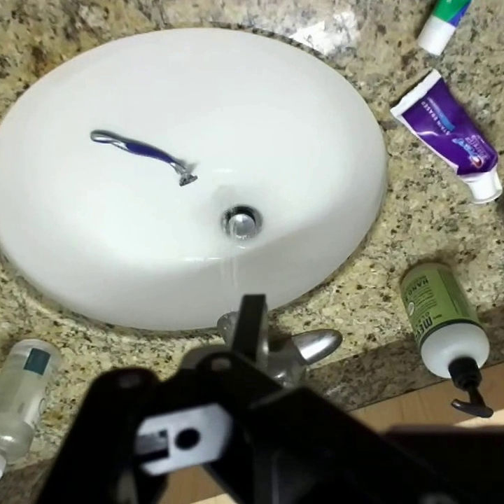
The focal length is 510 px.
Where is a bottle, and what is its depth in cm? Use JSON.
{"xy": [439, 302], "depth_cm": 53.1}
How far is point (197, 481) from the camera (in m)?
0.632
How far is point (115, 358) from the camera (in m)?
0.634
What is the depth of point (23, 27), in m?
0.404
